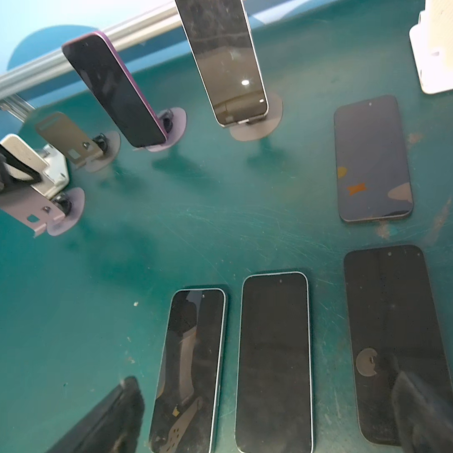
To reach where the dark phone sits, must the round-footed stand located at (176, 125) move closer to the camera or farther from the camera? closer
The round-footed stand located at (176, 125) stays put; if you carried the dark phone there, would you move it right or left across the image? left
up or down in the image to move the gripper toward the round-footed stand located at (176, 125)? up
vertically in the picture, does the dark phone go down or up to reach the round-footed stand located at (176, 125)? up
